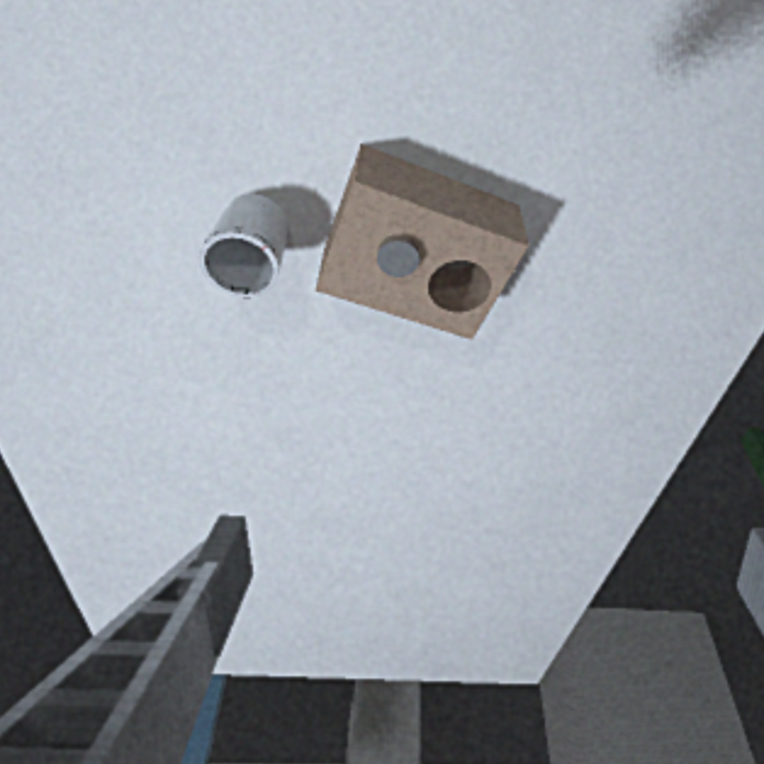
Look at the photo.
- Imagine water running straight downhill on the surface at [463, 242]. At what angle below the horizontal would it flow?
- 0 deg
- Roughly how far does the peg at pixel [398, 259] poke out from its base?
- 0.6 centimetres
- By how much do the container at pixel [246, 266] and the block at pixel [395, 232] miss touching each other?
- 1.9 centimetres
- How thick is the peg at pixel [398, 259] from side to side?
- 2.1 centimetres
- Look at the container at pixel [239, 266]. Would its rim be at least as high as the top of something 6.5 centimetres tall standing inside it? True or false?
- False
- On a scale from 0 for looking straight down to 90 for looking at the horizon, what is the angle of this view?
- 45 deg
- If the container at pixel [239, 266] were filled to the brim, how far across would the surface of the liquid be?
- 3.3 centimetres
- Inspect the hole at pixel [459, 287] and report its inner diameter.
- 3.3 centimetres
